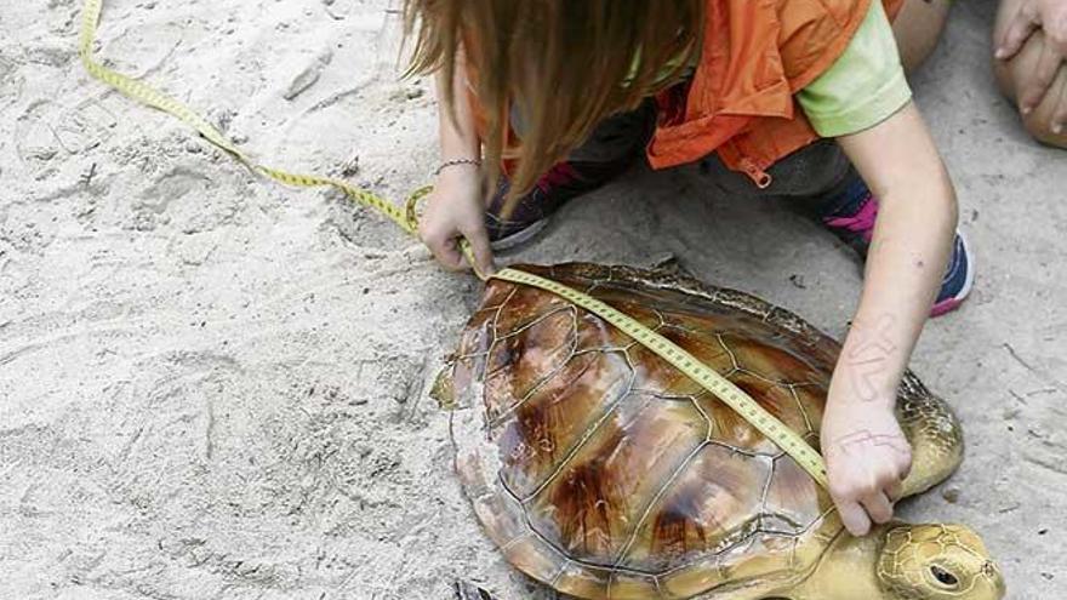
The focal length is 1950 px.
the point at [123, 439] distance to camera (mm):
1563
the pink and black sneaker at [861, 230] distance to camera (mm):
1660
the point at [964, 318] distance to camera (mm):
1613
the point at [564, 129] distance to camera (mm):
1348
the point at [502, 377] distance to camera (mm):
1532
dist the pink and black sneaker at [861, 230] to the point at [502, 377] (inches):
14
